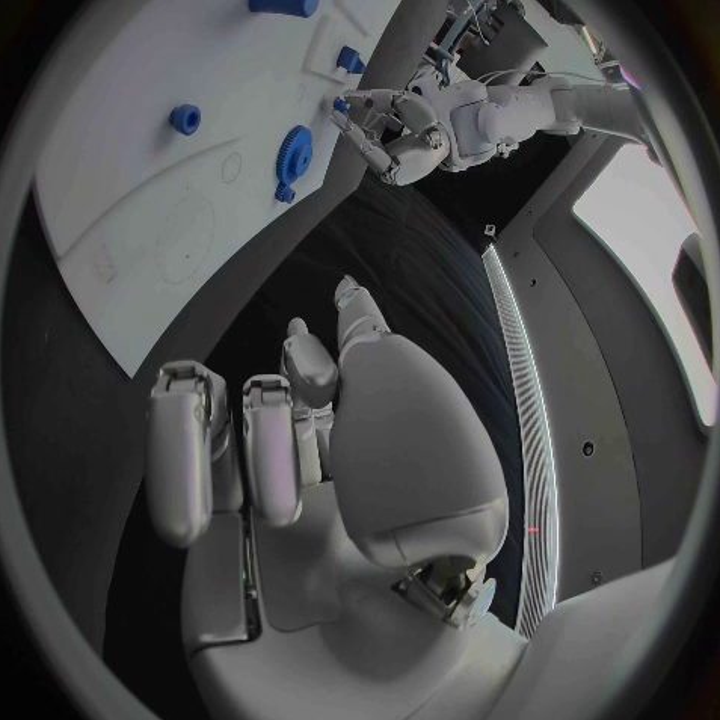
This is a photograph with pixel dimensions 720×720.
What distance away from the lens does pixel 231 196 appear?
0.460 ft

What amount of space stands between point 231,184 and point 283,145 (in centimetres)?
6.7

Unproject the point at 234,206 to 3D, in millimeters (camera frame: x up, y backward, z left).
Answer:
(119, -151, 119)

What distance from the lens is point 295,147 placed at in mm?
161

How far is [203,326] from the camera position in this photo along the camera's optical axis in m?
0.214

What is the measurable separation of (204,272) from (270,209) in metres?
0.105

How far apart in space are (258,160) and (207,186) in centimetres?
6.0

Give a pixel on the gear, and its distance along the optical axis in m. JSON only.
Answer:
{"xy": [295, 150], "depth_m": 0.165}

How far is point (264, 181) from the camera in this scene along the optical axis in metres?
0.170

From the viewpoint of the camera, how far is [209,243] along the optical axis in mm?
145

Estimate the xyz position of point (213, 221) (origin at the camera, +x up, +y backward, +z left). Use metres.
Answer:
(0.099, -0.136, 0.129)

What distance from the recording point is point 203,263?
0.149 meters

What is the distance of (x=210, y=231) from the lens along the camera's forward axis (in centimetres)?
13.8

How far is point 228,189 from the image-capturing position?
0.433ft

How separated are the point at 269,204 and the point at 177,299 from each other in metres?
0.136
